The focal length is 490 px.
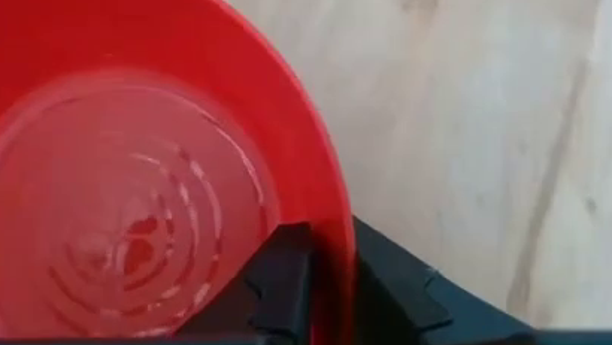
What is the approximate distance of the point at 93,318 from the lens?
118 mm

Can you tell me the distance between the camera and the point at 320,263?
0.095 meters

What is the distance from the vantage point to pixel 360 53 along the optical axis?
143 mm

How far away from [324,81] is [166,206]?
58mm

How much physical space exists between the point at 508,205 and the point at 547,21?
0.057 m

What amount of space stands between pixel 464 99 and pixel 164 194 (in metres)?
0.089

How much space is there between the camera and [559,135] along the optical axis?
0.475 feet

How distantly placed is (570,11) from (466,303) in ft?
0.394

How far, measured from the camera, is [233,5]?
0.141 meters

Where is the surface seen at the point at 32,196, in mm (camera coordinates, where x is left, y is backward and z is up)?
(69, -117, -6)

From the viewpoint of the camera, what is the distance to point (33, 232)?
11.7cm

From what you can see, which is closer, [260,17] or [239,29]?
[239,29]

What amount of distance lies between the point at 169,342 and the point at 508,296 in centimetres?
12.4

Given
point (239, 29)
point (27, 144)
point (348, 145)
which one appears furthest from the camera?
point (348, 145)

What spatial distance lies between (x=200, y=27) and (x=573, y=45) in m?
0.114

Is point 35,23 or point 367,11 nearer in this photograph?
point 35,23

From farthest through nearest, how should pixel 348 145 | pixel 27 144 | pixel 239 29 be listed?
1. pixel 348 145
2. pixel 27 144
3. pixel 239 29

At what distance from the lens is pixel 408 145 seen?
0.141 metres

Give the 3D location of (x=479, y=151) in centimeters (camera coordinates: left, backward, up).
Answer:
(-5.0, -14.2, 0.6)

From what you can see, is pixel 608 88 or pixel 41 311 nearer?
pixel 41 311

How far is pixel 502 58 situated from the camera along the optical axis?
0.146 metres

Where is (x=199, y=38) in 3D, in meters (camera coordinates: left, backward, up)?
(0.023, -0.100, 0.029)

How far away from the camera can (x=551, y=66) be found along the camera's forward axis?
0.481 feet
